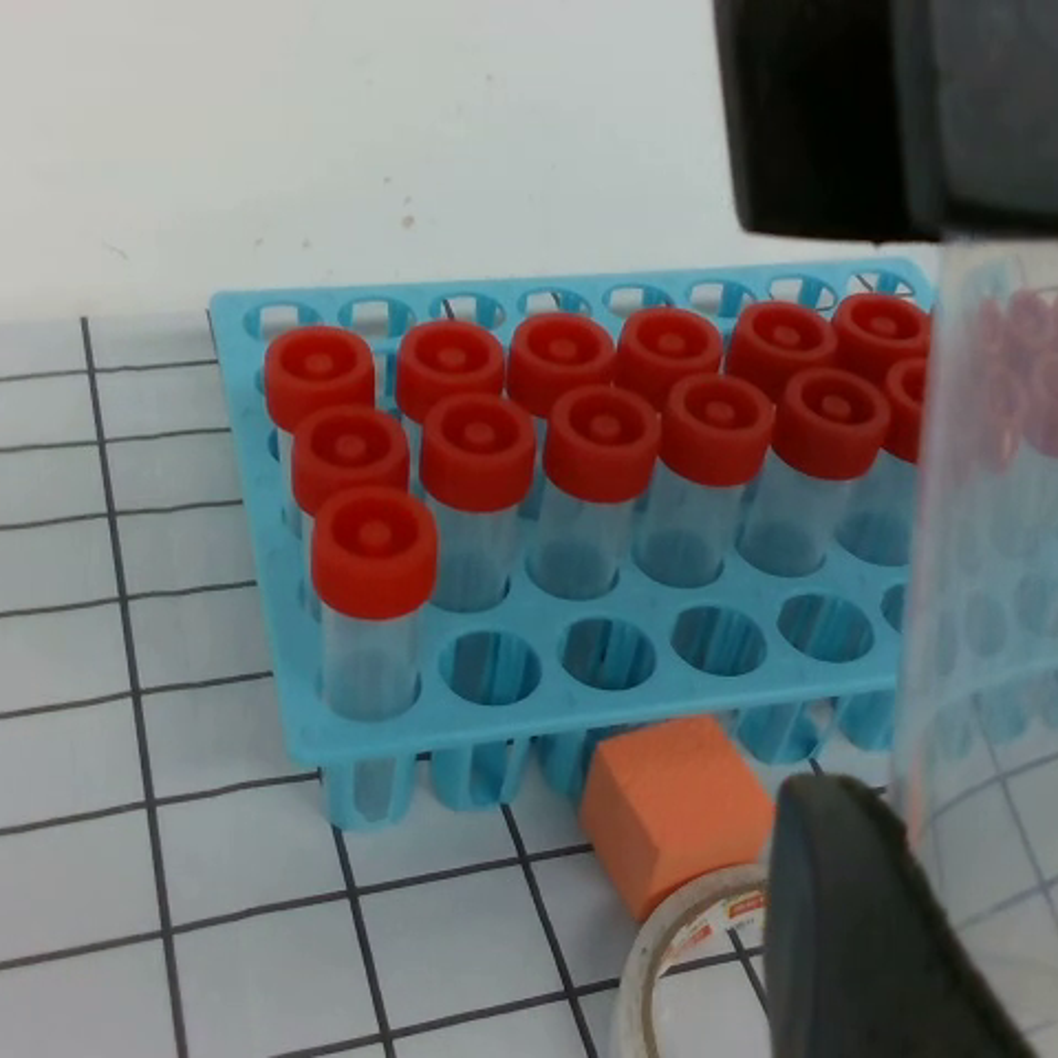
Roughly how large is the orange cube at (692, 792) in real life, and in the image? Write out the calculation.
Actual size ~ 4.7 cm
Edges: (595, 846), (746, 764)
Size in pixels = sqrt((746 - 595)**2 + (846 - 764)**2) = 172 px
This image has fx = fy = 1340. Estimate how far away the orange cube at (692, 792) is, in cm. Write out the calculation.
Distance from the camera = focal length * actual size / size in pixels = 1340 * 4.7 / 172 = 36.6 cm
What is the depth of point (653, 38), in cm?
51.8
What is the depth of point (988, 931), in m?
0.124
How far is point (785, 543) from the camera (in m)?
0.383
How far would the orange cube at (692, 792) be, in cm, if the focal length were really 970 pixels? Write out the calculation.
Distance from the camera = focal length * actual size / size in pixels = 970 * 4.7 / 172 = 26.5 cm
